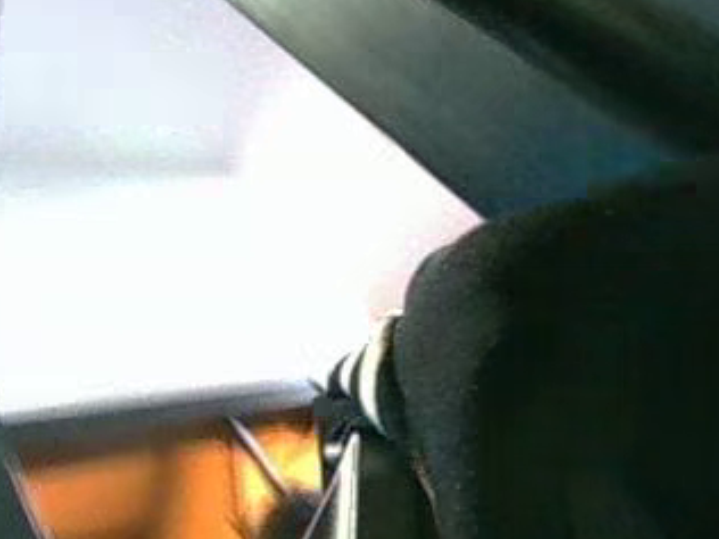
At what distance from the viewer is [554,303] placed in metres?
0.098

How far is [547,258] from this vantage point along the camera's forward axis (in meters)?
0.101

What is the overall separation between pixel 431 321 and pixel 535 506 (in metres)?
0.023

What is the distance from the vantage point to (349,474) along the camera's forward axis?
0.089 m

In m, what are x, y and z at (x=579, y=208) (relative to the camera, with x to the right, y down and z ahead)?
(0.025, -0.007, 0.106)

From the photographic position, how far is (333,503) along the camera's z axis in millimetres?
87

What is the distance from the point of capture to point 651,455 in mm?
97

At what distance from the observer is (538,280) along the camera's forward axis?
0.099 meters

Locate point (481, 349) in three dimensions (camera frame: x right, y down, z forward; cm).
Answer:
(1.2, 0.8, 9.3)

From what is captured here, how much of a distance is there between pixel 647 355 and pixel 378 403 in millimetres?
31

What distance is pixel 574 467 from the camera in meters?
0.089

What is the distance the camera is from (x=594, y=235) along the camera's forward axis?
10.4 centimetres

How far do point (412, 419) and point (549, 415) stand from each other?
14 mm

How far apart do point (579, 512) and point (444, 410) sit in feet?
0.052

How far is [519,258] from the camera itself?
3.96 inches

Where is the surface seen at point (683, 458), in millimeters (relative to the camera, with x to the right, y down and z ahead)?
(35, 21, 99)
